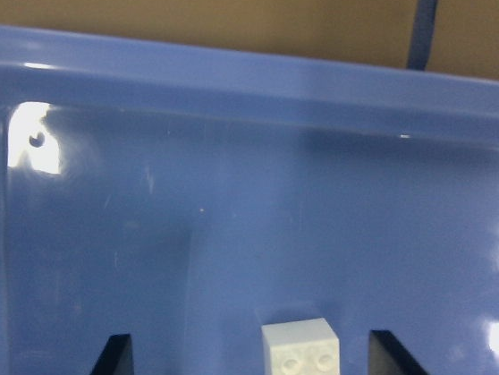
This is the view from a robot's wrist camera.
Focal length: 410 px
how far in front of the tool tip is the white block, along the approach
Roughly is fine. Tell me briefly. Roughly 2 centimetres ahead of the tips.
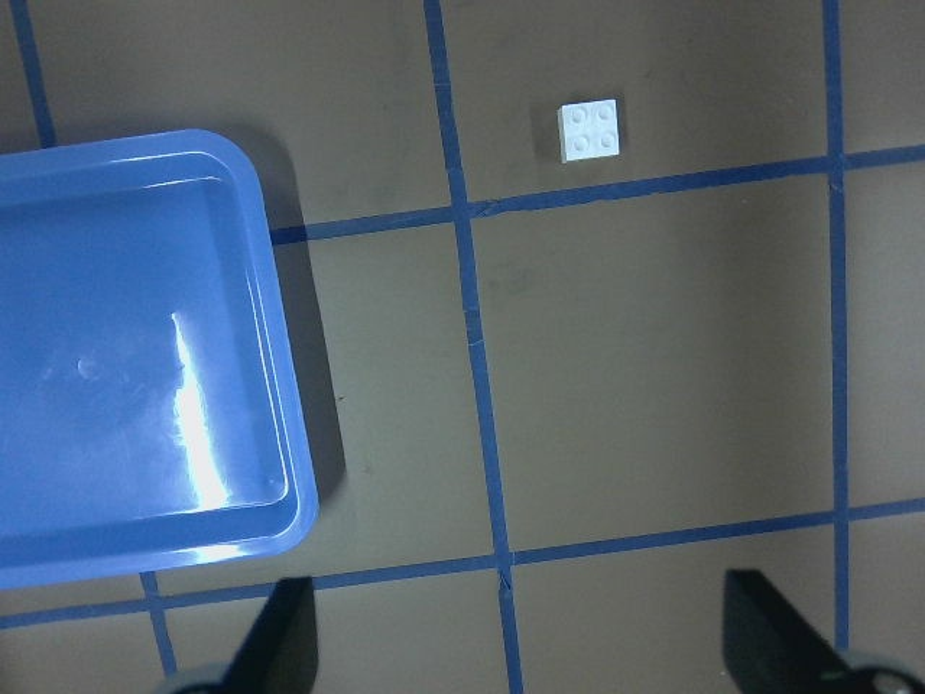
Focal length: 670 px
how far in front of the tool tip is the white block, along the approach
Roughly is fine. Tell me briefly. Roughly 25 centimetres ahead of the tips.
